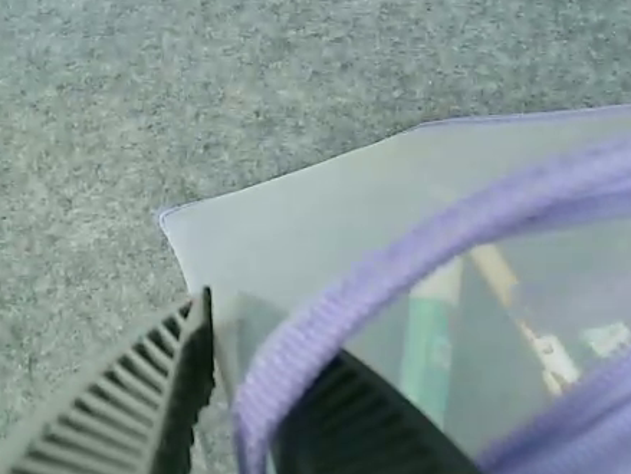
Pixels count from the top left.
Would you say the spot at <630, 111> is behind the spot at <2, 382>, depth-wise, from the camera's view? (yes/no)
yes
